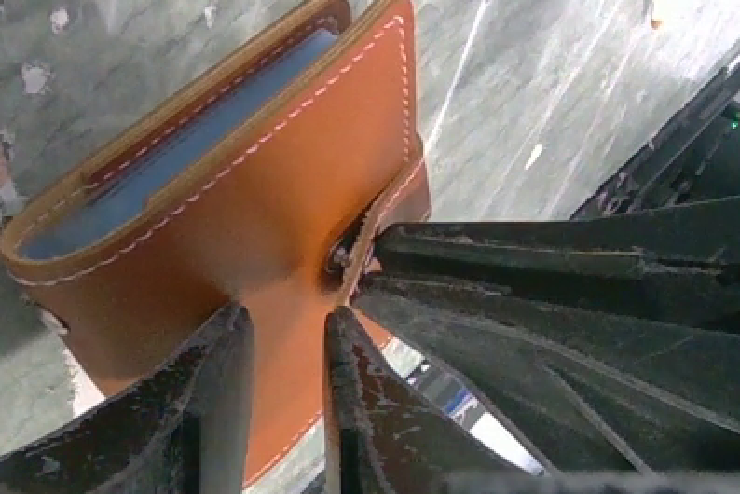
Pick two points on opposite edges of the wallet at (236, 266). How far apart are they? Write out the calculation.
Real size ≈ 7.6 cm
Endpoints: (92, 378), (416, 129)
Apparent size = √((416 − 92)² + (378 − 129)²) = 409 px
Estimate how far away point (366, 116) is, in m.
0.143
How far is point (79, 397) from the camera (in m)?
0.156
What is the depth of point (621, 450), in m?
0.145
